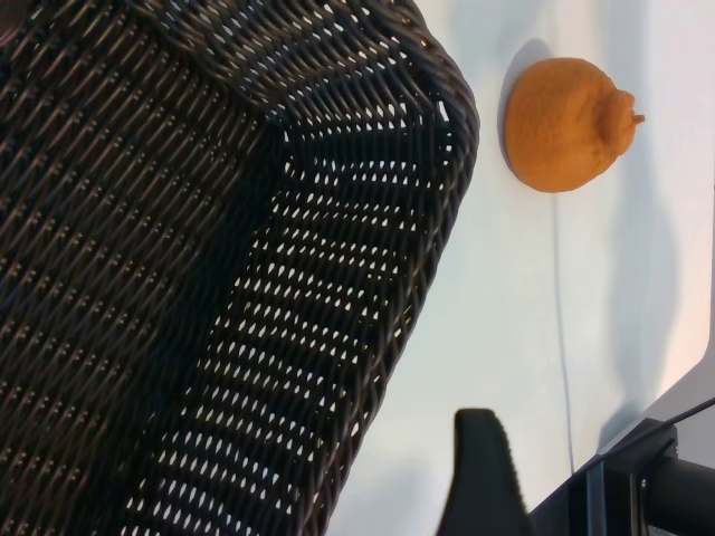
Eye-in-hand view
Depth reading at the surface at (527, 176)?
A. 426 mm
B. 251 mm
A.
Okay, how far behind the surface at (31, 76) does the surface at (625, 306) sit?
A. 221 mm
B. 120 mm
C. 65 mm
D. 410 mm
D.
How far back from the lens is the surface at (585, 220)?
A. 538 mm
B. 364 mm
A.
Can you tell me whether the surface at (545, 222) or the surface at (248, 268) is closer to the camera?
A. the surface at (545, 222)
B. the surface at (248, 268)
B.
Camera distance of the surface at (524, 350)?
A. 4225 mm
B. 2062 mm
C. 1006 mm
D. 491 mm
D.
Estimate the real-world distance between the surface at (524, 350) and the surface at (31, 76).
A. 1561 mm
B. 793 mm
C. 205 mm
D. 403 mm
D.
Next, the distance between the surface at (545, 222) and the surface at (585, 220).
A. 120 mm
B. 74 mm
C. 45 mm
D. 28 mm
B.
